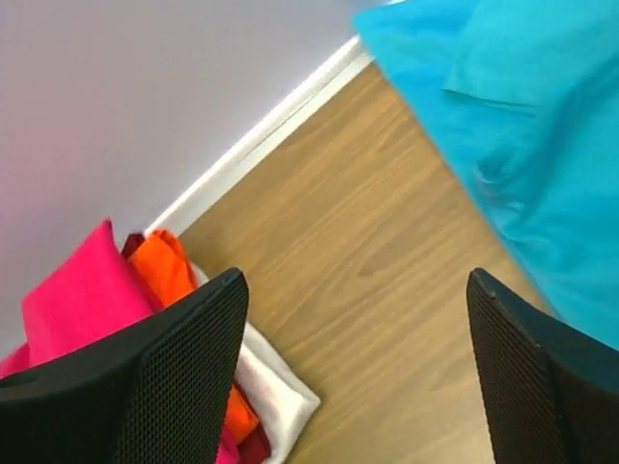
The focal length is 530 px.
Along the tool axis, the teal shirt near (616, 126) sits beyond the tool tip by 15.2 centimeters.
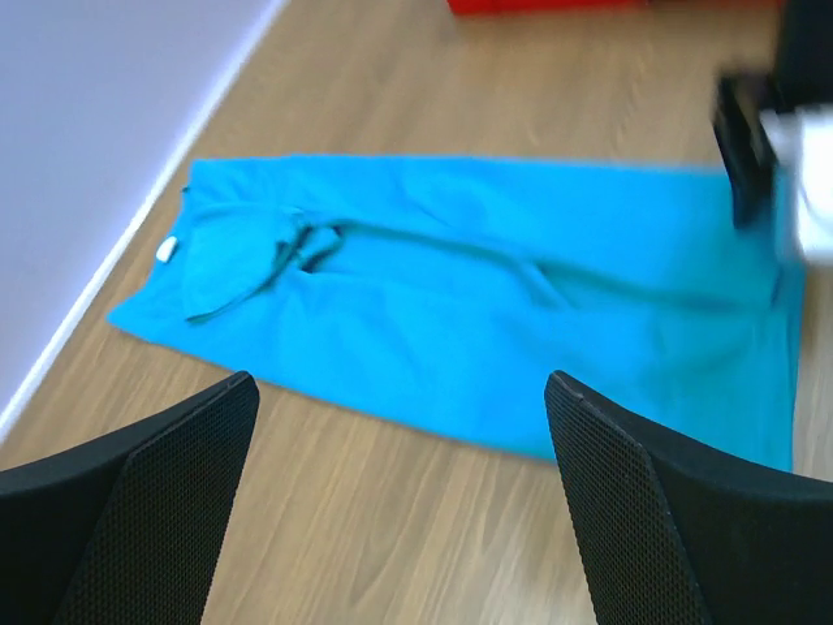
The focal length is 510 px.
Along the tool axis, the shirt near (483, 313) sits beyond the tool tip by 16.0 centimeters.
